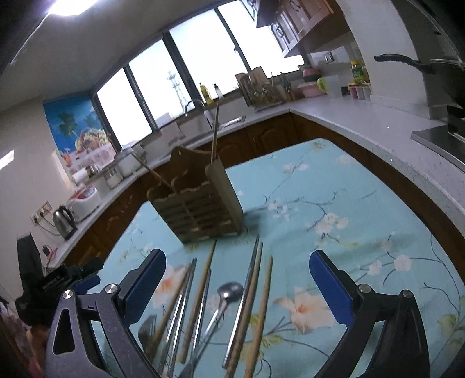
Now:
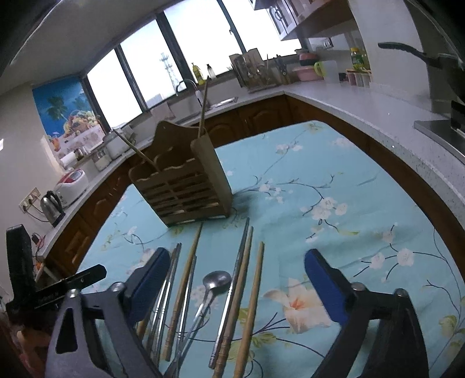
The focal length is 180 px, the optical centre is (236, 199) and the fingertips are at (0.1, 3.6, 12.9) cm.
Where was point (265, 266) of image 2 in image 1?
[273, 277]
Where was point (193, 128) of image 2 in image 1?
[206, 153]
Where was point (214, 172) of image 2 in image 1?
[226, 194]
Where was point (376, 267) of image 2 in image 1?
[373, 273]
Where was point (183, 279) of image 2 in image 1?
[199, 290]
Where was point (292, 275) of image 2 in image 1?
[297, 284]
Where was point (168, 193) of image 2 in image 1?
[184, 213]
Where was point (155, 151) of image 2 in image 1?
[171, 174]
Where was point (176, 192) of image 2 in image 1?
[192, 212]
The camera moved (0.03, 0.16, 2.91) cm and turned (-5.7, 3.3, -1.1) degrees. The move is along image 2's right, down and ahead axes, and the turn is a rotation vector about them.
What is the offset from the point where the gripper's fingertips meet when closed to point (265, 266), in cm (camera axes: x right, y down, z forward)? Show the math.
Same point in image 1: (273, 277)
Lens distortion: too large to triangulate
Depth by eye: about 20.5 cm
Right of the camera: about 3.5 cm
Down from the camera: about 8.2 cm
Offset = (right, down, depth) - fingertips = (3.5, 8.2, 20.5) - (0.1, 3.6, 12.9) = (3.4, 4.6, 7.6) cm
Between the fingers? no
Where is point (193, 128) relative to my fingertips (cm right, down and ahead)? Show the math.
Same point in image 1: (206, 153)
Lens distortion: small
Corrected for the turn = (206, 153) rotated by (5.7, -3.3, 1.1) degrees = (195, 132)
Disparity in y = 132 - 128 = 4 px, too small to triangulate
Depth by eye: about 27.4 cm
Right of the camera: about -7.1 cm
Down from the camera: about -11.7 cm
Offset = (right, down, depth) - fingertips = (-7.1, -11.7, 27.4) - (0.1, 3.6, 12.9) = (-7.2, -15.3, 14.5) cm
Between the fingers? no
